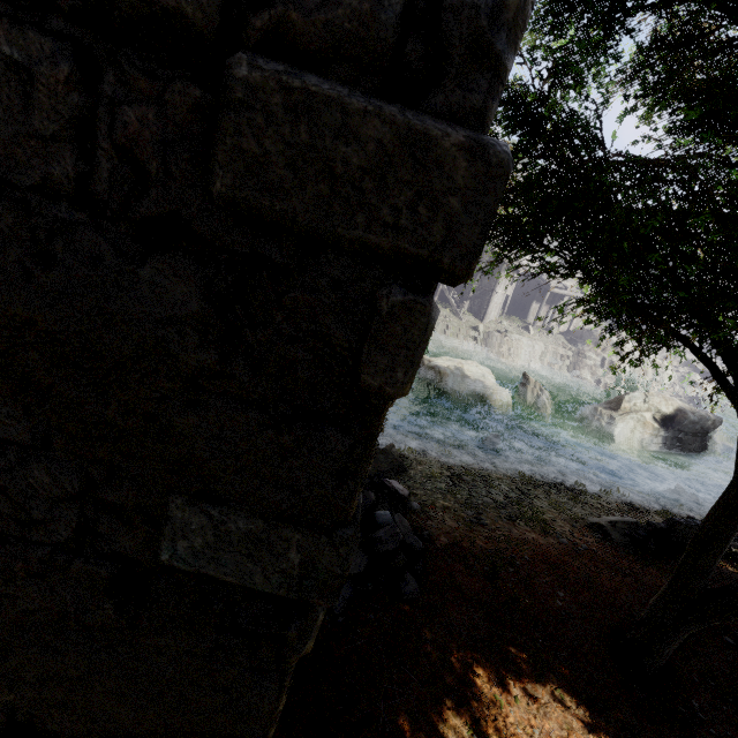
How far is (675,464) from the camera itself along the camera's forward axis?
2127 cm

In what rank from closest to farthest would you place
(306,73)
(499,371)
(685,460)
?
(306,73)
(685,460)
(499,371)

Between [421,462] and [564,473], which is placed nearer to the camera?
[421,462]

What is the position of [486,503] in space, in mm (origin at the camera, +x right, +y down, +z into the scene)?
(3194, 3666, 10070)

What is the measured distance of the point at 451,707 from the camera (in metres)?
4.58

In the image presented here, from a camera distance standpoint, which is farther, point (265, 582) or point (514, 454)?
point (514, 454)

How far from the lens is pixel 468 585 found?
6465mm

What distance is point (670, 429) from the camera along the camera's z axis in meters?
22.2

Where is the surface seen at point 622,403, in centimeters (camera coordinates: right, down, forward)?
(1520, 204, 2216)

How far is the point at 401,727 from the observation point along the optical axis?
4.23 metres

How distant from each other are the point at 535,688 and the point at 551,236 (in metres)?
6.43

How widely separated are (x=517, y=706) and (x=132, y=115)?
6.81 metres

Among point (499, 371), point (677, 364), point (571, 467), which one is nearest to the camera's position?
point (571, 467)

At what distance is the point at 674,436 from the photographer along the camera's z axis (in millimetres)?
22641

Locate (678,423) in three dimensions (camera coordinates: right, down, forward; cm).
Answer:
(1854, 328, 2209)

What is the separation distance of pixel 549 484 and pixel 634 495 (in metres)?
4.46

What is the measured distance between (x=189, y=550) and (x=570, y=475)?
16405 millimetres

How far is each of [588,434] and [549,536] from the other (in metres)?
16.9

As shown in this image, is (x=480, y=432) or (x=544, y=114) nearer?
(x=544, y=114)

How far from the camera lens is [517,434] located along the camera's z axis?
762 inches

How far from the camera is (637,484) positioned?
16297 mm

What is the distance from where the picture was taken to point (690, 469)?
20.8m

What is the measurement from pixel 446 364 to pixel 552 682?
18.9 m
